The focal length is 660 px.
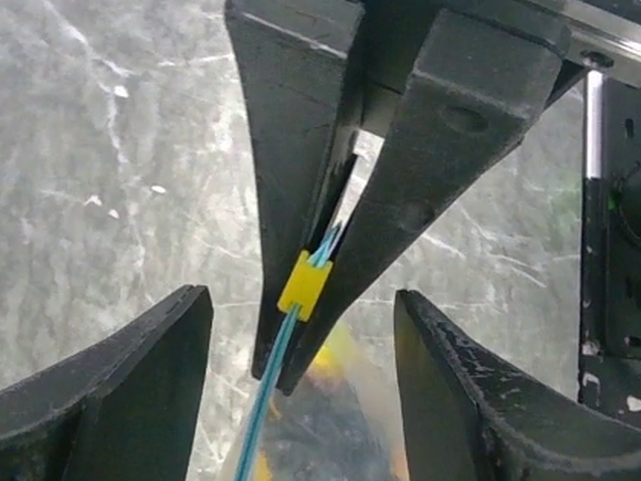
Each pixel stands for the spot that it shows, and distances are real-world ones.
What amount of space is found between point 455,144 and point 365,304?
11.93 inches

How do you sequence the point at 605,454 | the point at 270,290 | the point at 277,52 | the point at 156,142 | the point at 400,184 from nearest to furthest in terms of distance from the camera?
the point at 605,454
the point at 277,52
the point at 400,184
the point at 270,290
the point at 156,142

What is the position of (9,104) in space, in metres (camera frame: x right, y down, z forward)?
(-0.207, -0.091, 0.437)

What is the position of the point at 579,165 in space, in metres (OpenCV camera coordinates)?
(0.178, -0.051, 0.448)

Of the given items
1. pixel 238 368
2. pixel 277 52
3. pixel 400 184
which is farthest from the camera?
pixel 238 368

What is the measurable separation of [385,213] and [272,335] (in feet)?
0.177

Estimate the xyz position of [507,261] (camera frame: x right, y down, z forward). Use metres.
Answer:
(0.121, 0.014, 0.427)

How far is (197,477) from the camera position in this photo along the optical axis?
38.2 centimetres

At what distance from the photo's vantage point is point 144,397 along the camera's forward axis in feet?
0.332

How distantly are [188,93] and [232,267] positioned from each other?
0.411 feet

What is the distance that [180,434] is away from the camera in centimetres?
12.8

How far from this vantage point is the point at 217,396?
39.5cm

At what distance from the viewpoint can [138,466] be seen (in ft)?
0.328

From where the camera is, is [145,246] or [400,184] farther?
[145,246]

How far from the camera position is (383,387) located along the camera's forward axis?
1.297 feet

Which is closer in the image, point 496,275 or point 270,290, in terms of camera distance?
point 270,290

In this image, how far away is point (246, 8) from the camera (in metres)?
0.106

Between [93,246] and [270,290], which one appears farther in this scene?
[93,246]

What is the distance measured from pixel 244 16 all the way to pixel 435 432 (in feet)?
0.234

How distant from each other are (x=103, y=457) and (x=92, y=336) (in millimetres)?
336

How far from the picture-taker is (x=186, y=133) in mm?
438

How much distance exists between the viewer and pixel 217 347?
0.402m

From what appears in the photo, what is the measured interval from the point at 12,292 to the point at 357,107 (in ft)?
1.099
